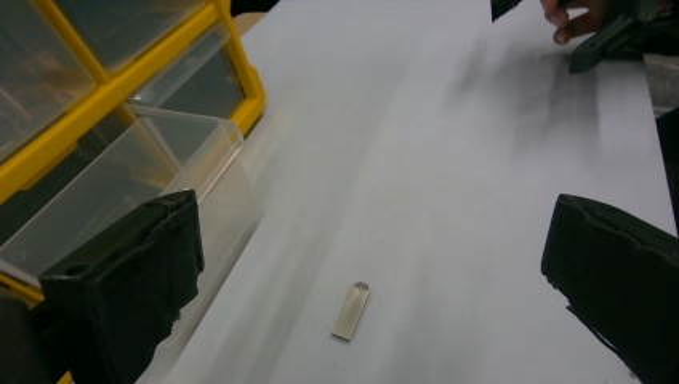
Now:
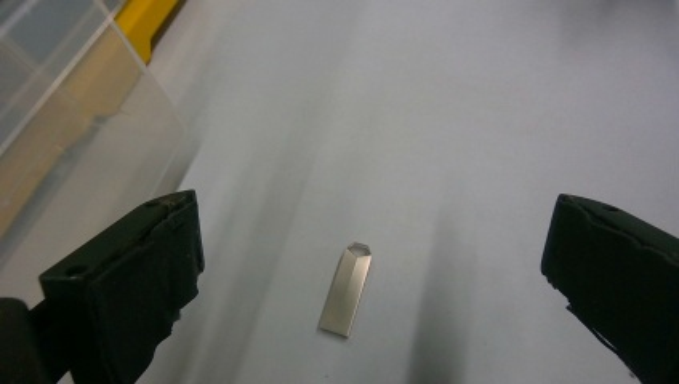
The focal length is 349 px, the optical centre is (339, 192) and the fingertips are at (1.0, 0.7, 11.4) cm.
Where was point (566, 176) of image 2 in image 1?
[521, 237]
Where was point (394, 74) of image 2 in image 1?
[399, 170]
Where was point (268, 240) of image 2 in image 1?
[302, 279]
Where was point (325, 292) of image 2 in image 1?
[337, 312]
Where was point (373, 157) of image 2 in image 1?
[378, 226]
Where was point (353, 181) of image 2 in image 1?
[362, 242]
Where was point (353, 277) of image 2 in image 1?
[356, 303]
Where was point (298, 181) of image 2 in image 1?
[326, 241]
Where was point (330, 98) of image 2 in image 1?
[353, 185]
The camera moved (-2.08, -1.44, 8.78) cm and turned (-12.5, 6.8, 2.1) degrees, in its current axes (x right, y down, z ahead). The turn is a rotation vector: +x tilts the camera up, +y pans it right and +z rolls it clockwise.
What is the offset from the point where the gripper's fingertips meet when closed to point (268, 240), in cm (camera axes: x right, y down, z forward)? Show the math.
In image 1: (302, 279)
Lens distortion: small
With the camera's turn undone = (302, 279) rotated by (12.5, -6.8, -2.1) degrees = (263, 204)
Shift in y = 204 - 240 = -36 px
Pixels from centre = 204 - 192 = 12 px
Depth = (focal length × move down - pixels from centre × move ahead) / shift = (349 × (-1.44) - 12 × 8.78) / (-36) = (-502.56 - 105.36) / (-36) = -607.92 / (-36) = 16.9 cm
Right of the camera = (x - centre x) × depth / focal length = (268 - 339) × 16.9 / 349 = -3.4 cm
Down from the camera = (y - centre y) × depth / focal length = (240 - 192) × 16.9 / 349 = 2.3 cm
From the fingertips = (right, down, depth) - fingertips = (-3.4, 2.3, 16.9) - (1.0, 0.7, 11.4) = (-4.4, 1.6, 5.5) cm
Between the fingers? no
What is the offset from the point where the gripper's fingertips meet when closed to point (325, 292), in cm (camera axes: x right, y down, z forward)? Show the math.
In image 1: (337, 312)
Lens distortion: small
With the camera's turn undone = (337, 312) rotated by (12.5, -6.8, -2.1) degrees = (299, 233)
Shift in y = 233 - 292 = -59 px
Pixels from centre = 233 - 192 = 41 px
Depth = (focal length × move down - pixels from centre × move ahead) / shift = (349 × (-1.44) - 41 × 8.78) / (-59) = (-502.56 - 359.98) / (-59) = -862.54 / (-59) = 14.6 cm
Right of the camera = (x - centre x) × depth / focal length = (325 - 339) × 14.6 / 349 = -0.6 cm
Down from the camera = (y - centre y) × depth / focal length = (292 - 192) × 14.6 / 349 = 4.2 cm
From the fingertips = (right, down, depth) - fingertips = (-0.6, 4.2, 14.6) - (1.0, 0.7, 11.4) = (-1.6, 3.5, 3.2) cm
Between the fingers? no
